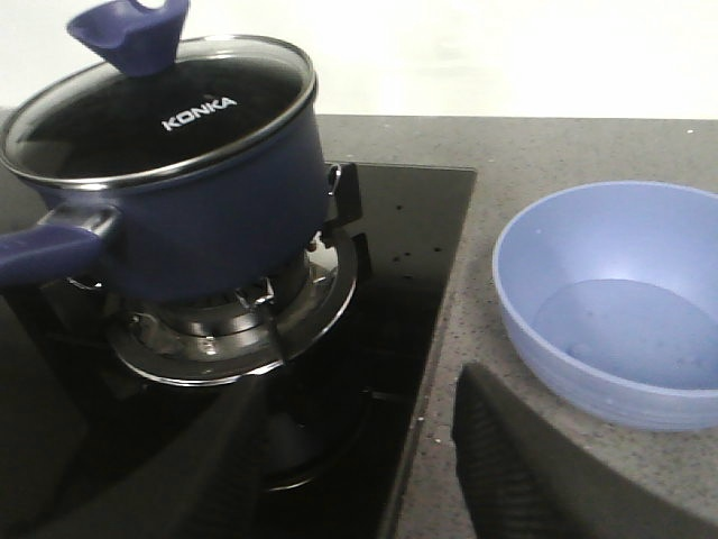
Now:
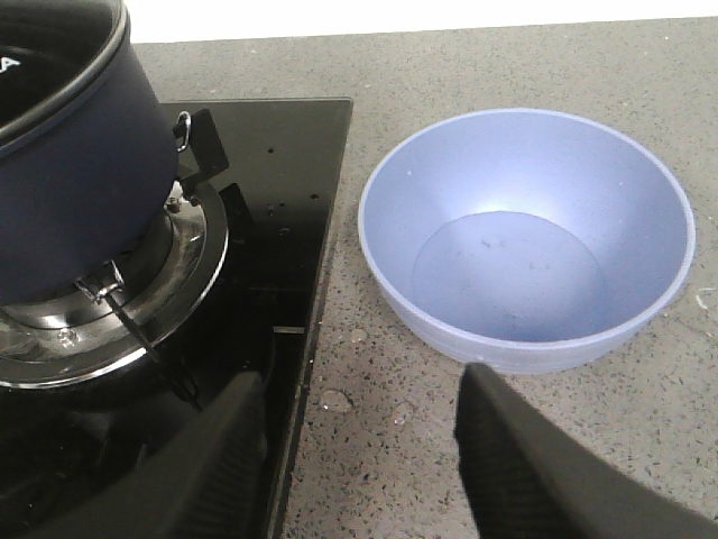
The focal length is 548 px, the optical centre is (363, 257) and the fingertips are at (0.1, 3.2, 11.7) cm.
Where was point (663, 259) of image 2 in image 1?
out of view
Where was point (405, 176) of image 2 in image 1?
[535, 234]
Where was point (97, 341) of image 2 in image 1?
[235, 352]
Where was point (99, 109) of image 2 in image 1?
[282, 150]
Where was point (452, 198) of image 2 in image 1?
[578, 261]
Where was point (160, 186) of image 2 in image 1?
[314, 221]
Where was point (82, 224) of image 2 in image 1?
[254, 240]
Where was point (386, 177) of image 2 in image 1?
[518, 231]
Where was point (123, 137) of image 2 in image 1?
[297, 174]
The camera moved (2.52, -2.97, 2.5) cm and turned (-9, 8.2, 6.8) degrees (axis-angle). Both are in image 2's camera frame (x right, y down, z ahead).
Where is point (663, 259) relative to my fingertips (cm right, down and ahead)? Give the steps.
Match in image 1: out of view, so can't triangulate
Estimated depth ≈ 24.2 cm
Right of the camera = (x − centre x) × depth ÷ focal length = (663 − 363) × 24.2 ÷ 548 = 13.2 cm
Down from the camera = (y − centre y) × depth ÷ focal length = (259 − 257) × 24.2 ÷ 548 = 0.1 cm
Offset = (right, down, depth) − fingertips = (13.2, 0.1, 24.2) − (0.1, 3.2, 11.7) = (13.1, -3.1, 12.5) cm
If I closed now, would that point be between the fingertips? no
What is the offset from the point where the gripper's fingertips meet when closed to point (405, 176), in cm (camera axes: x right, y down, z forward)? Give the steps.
Match in image 1: (535, 234)
Lens distortion: small
Without the rotation = (535, 234) rotated by (9, -8.2, -6.8) degrees = (446, 133)
Disparity in y = 133 − 176 = -43 px
Pixels from centre = 133 − 257 = -124 px
Depth = (focal length × move down − pixels from centre × move ahead) ÷ disparity = (548 × (-2.97) − (-124) × 2.5) ÷ (-43) = (-1627.56 − (-310)) ÷ (-43) = -1317.56 ÷ (-43) = 30.6 cm
Right of the camera = (x − centre x) × depth ÷ focal length = (405 − 363) × 30.6 ÷ 548 = 2.3 cm
Down from the camera = (y − centre y) × depth ÷ focal length = (176 − 257) × 30.6 ÷ 548 = -4.5 cm
Offset = (right, down, depth) − fingertips = (2.3, -4.5, 30.6) − (0.1, 3.2, 11.7) = (2.2, -7.7, 18.9) cm
If I closed now, would that point be between the fingertips? no
